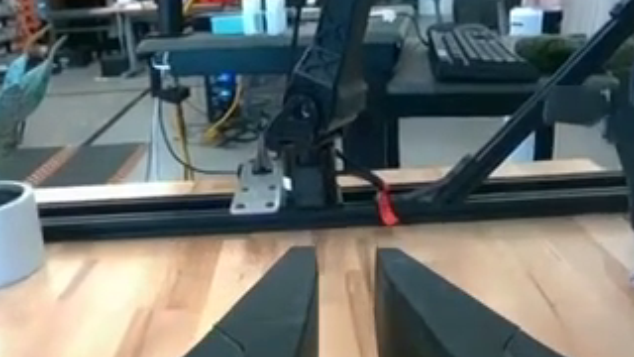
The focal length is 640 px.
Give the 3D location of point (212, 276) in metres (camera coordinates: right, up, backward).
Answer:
(-0.093, -0.087, -0.567)

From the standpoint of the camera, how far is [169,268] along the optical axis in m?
0.588

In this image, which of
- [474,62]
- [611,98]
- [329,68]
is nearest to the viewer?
[611,98]

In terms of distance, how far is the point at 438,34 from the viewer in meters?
1.332

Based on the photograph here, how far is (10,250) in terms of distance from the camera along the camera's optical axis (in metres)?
0.566

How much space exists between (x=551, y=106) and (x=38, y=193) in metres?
0.563

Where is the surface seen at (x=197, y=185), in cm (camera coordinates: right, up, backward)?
(-14.6, -0.8, -77.4)

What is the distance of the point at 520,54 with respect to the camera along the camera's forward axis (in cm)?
108.2

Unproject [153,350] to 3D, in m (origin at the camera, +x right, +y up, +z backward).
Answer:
(-0.119, -0.124, -0.461)

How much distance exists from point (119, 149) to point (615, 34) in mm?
3507

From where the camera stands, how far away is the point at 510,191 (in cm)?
69.6

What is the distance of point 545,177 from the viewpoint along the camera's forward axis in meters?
0.718

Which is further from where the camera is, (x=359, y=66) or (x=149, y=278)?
(x=359, y=66)

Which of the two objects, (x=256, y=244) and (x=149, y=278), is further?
(x=256, y=244)

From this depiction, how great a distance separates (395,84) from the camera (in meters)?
1.072

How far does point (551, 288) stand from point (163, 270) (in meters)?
0.334

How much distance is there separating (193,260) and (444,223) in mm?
253

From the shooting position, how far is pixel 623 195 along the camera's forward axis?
0.664 m

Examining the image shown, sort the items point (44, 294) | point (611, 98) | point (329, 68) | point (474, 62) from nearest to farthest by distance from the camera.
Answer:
point (611, 98)
point (44, 294)
point (329, 68)
point (474, 62)

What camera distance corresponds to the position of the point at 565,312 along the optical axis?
0.489 m

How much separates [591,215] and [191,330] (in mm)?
422

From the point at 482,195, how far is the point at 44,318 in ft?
1.433

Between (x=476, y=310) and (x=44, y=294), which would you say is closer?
(x=476, y=310)
